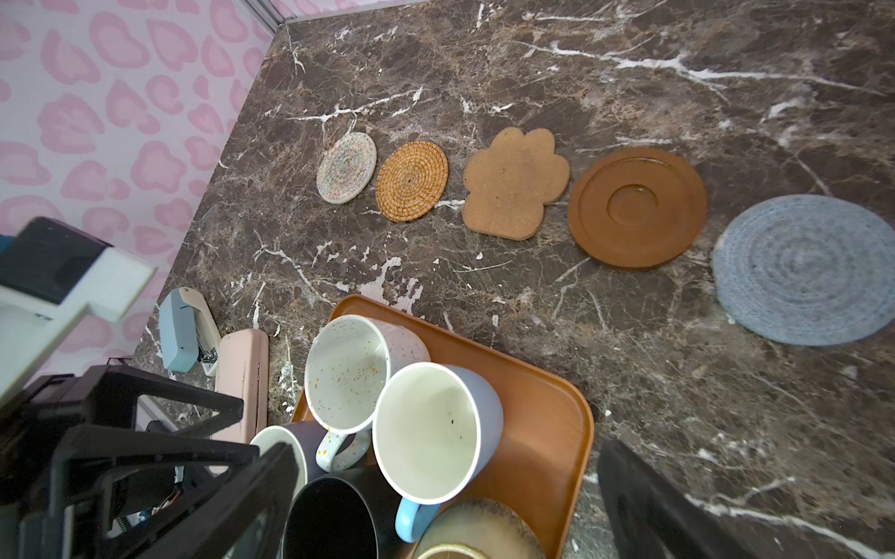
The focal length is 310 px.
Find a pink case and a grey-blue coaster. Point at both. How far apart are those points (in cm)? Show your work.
Pink case: at (240, 379), depth ≈ 40.5 cm
Grey-blue coaster: at (803, 259), depth ≈ 23.1 cm
Offset in the image plane ≈ 54.4 cm
Depth offset = 40.5 - 23.1 = 17.4 cm
Straight-line distance = √(offset in the image plane² + depth offset²) = √(54.4² + 17.4²) = 57.1 cm
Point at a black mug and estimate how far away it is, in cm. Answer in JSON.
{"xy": [343, 511], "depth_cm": 26.2}
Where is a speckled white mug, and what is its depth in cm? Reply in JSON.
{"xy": [361, 348], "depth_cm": 30.5}
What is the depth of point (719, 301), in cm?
24.9
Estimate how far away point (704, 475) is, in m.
0.229
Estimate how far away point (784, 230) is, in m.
0.239
